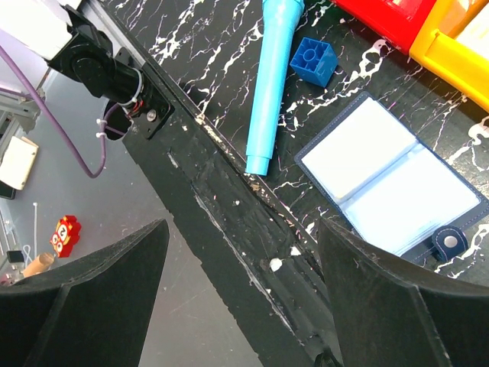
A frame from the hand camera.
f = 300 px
Q: Which way across the photo must the blue brick at pixel x=315, y=60 be dragged so that it reaches the card holder at pixel x=396, y=191? Answer right or left.
A: right
Q: Hey, in this wrist-cam shot, is the blue brick at pixel x=315, y=60 down or up from the card holder at pixel x=396, y=191?
A: up
